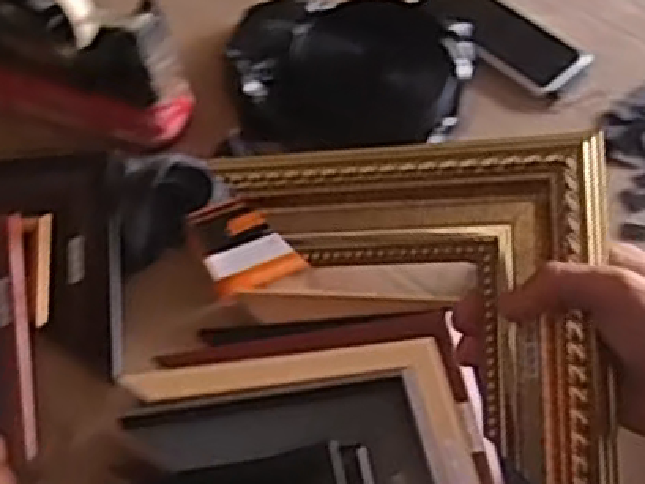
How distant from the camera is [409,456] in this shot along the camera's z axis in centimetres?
60.0

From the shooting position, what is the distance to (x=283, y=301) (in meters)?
0.694

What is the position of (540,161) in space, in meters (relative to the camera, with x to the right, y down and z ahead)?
(0.103, -0.038, 0.467)

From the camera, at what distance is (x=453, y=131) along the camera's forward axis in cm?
82.2

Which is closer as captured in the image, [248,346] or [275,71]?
[248,346]

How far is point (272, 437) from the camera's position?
0.610 m

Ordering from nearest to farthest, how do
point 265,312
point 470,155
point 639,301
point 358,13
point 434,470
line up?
point 639,301 < point 470,155 < point 434,470 < point 265,312 < point 358,13

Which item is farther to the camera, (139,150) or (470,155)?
(139,150)

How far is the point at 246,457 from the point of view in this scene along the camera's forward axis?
603mm

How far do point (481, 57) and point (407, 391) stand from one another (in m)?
0.375

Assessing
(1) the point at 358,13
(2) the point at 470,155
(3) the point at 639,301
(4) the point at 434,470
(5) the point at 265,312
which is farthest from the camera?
(1) the point at 358,13

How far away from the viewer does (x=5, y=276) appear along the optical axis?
0.685m

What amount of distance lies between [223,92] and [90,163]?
0.445ft

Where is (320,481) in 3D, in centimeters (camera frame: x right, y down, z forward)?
(-0.1, 13.6, 55.8)

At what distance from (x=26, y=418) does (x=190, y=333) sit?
0.425ft

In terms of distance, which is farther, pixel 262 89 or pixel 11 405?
pixel 262 89

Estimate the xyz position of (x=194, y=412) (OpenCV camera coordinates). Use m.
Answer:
(-0.080, 0.107, 0.611)

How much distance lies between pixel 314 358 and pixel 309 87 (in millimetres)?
281

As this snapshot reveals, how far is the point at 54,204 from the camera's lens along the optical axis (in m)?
0.726

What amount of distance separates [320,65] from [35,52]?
237 millimetres

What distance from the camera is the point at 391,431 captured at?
24.04 inches

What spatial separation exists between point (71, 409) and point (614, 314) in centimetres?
36.6

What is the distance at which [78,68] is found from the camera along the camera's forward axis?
750mm
